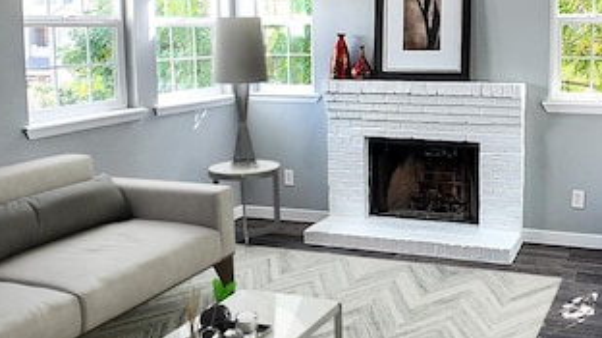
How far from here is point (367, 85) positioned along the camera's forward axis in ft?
16.7

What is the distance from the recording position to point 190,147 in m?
5.36

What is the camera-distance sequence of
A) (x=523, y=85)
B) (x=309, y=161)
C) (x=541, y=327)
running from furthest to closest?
(x=309, y=161)
(x=523, y=85)
(x=541, y=327)

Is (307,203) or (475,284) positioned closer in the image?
(475,284)

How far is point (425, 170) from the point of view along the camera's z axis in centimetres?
519

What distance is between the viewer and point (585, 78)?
4.64 m

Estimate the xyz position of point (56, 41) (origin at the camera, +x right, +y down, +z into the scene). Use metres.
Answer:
(-1.37, -0.74, 4.40)

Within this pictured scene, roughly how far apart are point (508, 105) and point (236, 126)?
2.22m

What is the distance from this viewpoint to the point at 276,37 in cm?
571

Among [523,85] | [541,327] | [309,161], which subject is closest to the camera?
[541,327]

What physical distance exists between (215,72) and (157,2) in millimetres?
595

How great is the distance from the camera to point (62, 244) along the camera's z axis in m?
3.71

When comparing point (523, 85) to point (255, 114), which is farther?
point (255, 114)

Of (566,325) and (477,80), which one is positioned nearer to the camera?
(566,325)

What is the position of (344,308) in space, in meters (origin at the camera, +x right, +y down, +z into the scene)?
(0.24, 0.74, 3.97)

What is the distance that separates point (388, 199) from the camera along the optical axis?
5326 mm

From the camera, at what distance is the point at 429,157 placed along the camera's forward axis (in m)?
5.13

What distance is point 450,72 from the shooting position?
194 inches

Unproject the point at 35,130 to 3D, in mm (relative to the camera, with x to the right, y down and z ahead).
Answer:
(-1385, -217, 4165)

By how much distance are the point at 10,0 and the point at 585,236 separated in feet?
12.3

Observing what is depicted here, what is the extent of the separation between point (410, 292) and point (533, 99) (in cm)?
163

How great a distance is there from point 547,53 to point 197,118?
252 centimetres

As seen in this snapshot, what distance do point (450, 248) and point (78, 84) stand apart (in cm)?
248
